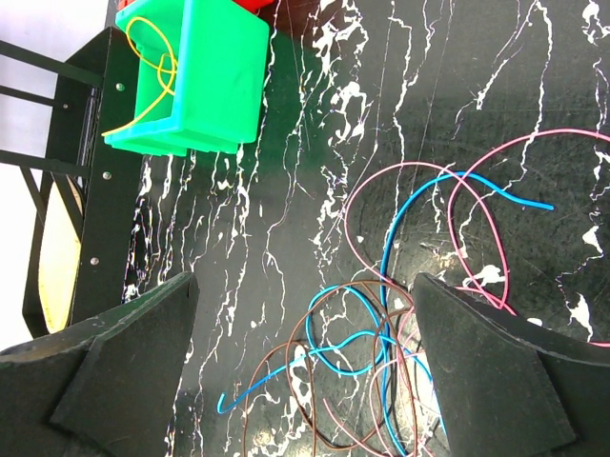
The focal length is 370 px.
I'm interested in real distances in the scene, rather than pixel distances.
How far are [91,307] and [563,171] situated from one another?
1.458 feet

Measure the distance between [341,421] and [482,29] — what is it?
0.252m

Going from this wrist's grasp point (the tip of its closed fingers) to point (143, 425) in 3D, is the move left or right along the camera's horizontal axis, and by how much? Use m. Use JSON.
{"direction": "left", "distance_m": 0.043}

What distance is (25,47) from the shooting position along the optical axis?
1.857 feet

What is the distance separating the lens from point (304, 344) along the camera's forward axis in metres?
0.272

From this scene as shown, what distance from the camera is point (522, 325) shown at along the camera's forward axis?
9.1 cm

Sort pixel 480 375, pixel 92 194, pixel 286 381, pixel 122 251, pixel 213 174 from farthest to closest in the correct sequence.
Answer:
pixel 122 251 → pixel 92 194 → pixel 213 174 → pixel 286 381 → pixel 480 375

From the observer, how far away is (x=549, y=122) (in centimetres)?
17.8

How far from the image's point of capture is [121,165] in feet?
1.336

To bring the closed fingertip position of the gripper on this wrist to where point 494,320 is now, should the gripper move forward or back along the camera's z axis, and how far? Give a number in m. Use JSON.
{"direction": "back", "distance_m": 0.056}

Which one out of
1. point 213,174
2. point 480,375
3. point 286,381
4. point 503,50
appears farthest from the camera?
point 213,174

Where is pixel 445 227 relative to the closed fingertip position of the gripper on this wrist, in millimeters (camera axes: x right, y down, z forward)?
(78, -22, 60)

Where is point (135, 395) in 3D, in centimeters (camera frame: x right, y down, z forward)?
(-4.5, 4.2, 9.5)

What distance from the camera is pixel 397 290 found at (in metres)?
0.222

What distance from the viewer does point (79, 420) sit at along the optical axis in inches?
2.84

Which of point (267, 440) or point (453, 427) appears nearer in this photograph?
point (453, 427)

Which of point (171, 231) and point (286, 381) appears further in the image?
point (171, 231)

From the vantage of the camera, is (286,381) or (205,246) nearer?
(286,381)

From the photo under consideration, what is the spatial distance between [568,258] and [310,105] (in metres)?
0.197

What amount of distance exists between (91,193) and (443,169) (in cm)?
35.3

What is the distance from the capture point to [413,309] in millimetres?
212

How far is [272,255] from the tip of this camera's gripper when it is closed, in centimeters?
15.4

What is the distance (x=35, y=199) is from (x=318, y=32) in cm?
53.6

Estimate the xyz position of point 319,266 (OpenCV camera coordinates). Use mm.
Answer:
(8, 24, 268)

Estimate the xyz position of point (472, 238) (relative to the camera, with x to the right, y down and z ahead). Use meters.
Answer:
(0.087, 0.003, 0.199)

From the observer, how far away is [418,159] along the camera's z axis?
8.74 inches

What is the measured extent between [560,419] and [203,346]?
336 millimetres
